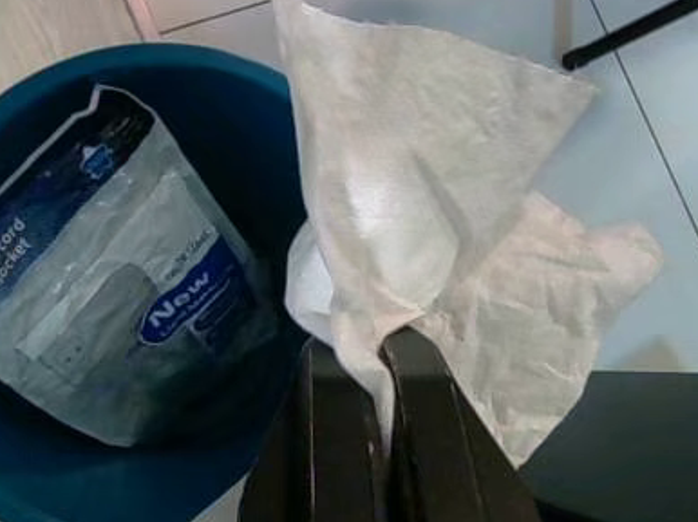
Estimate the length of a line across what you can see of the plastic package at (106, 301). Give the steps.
True size: about 18.0 cm
Opposite edges: (24, 394), (207, 189)
Apparent size = sqrt((207 - 24)^2 + (394 - 189)^2) = 275 px
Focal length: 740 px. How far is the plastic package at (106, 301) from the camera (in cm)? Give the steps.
Depth = focal length * true size / apparent size = 740 * 18.0 / 275 = 48.4 cm
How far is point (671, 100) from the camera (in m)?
0.88
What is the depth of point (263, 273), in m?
0.63
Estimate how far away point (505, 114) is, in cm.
11.5
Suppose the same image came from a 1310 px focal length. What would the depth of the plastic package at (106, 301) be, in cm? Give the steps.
Depth = focal length * true size / apparent size = 1310 * 18.0 / 275 = 85.7 cm
